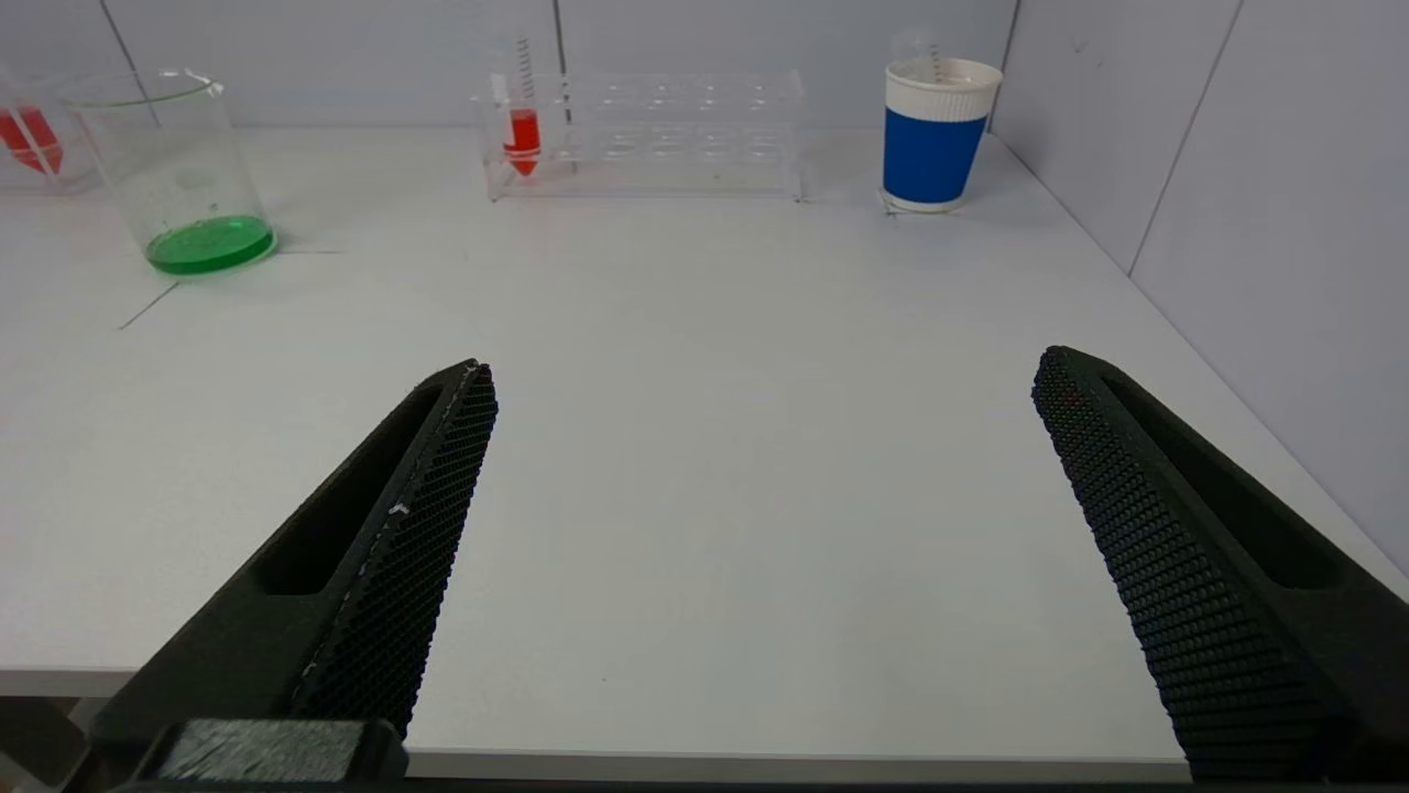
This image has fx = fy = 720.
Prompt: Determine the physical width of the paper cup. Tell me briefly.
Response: About 6.4 cm across.

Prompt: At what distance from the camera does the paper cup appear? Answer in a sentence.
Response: The paper cup sits about 45.9 cm away.

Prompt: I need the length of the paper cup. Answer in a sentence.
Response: I'd put the paper cup at 11.0 cm.

